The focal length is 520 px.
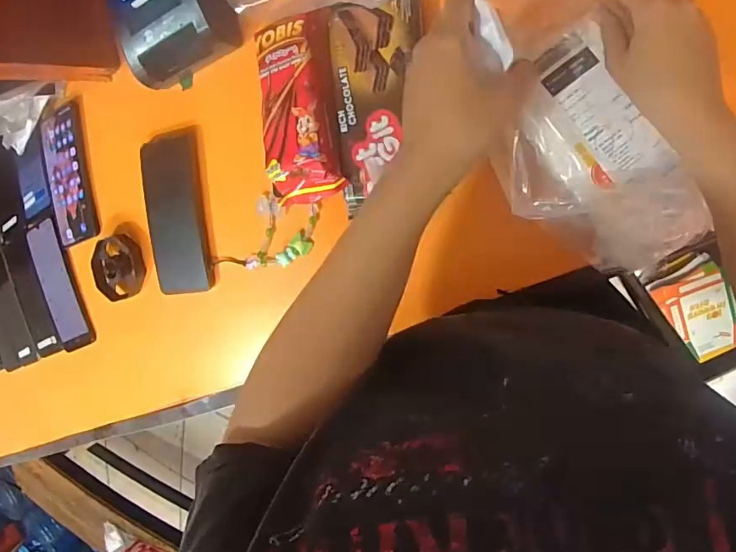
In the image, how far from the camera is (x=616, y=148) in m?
0.338

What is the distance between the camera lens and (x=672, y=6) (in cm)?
24.7

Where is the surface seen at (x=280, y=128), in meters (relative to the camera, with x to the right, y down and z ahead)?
(-0.083, -0.124, 0.445)

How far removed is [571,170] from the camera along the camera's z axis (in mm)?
351

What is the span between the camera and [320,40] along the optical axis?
43.5cm

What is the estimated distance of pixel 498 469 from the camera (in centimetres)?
19.3

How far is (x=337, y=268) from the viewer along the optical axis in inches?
12.78

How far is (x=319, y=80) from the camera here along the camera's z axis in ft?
1.426

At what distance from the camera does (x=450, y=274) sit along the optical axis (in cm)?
46.1

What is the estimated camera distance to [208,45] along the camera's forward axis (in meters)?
0.456

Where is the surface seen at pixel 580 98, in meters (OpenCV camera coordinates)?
(0.148, -0.130, 0.339)
